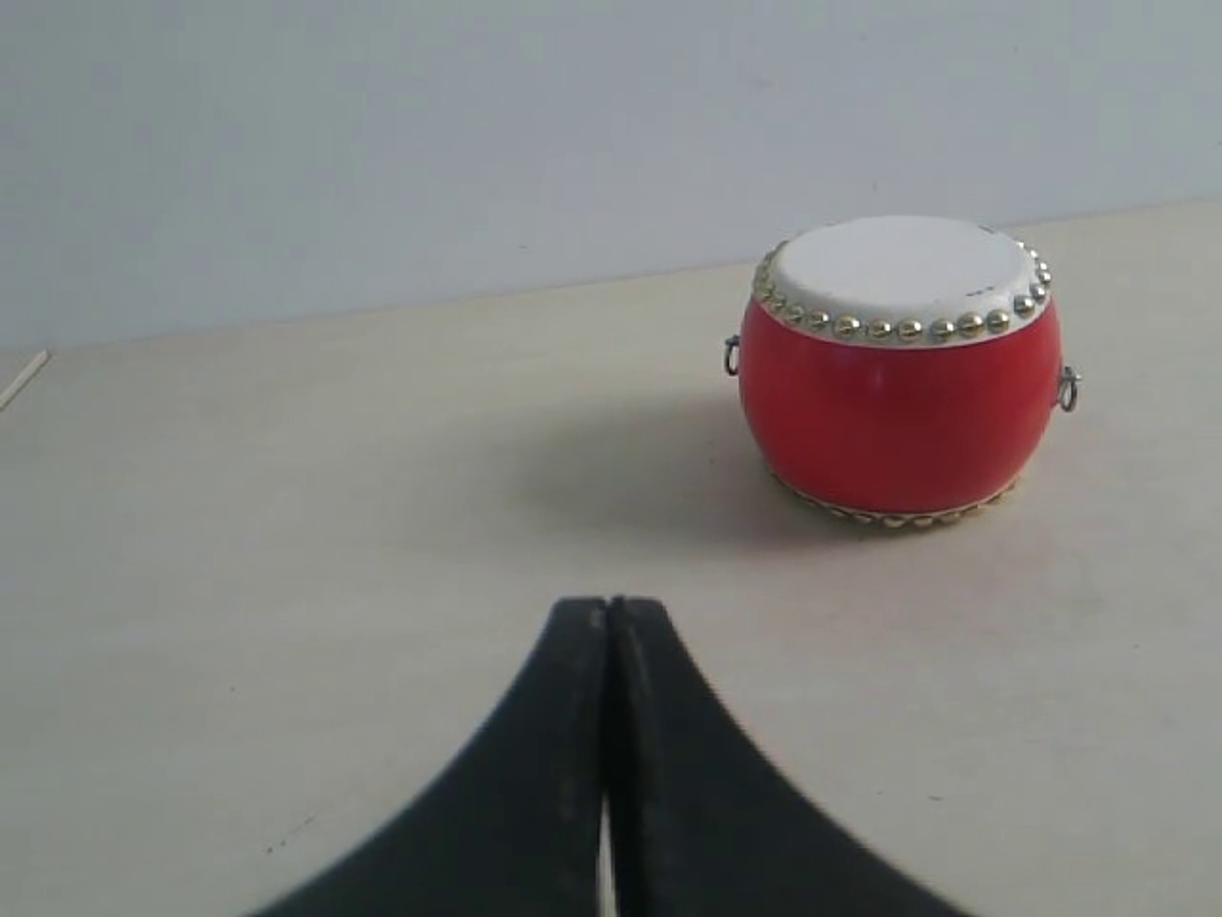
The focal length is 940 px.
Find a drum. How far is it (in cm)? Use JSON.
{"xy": [892, 354], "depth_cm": 36.6}
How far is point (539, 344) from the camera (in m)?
0.609
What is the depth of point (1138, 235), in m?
0.653
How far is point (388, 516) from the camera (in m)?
0.467
